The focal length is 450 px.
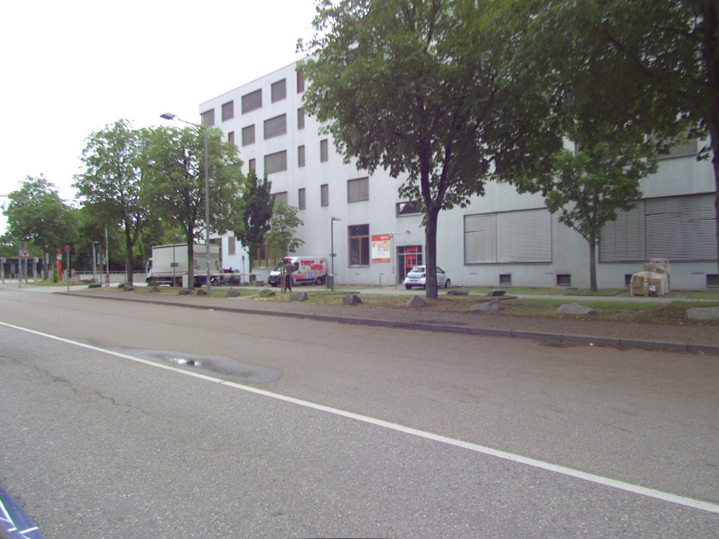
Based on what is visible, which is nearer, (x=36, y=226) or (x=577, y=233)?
(x=577, y=233)

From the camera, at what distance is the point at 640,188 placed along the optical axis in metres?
25.1

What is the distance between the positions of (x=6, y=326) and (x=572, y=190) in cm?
2533

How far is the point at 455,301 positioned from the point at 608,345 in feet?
22.9

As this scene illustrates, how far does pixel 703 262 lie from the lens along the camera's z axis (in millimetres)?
23390

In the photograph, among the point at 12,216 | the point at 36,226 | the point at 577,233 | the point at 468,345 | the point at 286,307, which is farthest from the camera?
the point at 12,216

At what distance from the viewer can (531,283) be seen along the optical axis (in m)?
28.8

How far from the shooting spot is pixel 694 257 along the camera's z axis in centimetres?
2371

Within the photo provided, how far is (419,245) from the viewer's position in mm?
33818

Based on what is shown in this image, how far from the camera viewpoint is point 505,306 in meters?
13.6

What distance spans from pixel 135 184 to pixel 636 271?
30721 millimetres

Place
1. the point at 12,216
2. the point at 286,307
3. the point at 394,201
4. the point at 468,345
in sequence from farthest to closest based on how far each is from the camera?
the point at 12,216, the point at 394,201, the point at 286,307, the point at 468,345

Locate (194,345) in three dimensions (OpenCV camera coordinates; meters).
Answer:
(-3.43, 1.53, 9.22)

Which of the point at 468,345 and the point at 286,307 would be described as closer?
the point at 468,345

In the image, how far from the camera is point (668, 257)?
2443cm

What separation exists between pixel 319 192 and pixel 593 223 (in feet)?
77.8

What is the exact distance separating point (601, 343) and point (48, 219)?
45.2 metres

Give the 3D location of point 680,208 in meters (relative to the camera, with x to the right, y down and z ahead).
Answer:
(16.90, -3.14, 24.06)

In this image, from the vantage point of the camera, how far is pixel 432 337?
32.3ft

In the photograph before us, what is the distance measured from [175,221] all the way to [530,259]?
22.2 metres

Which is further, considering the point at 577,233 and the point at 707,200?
the point at 577,233

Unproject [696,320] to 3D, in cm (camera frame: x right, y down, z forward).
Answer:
(724, 108, 984)

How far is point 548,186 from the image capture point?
25.1 metres
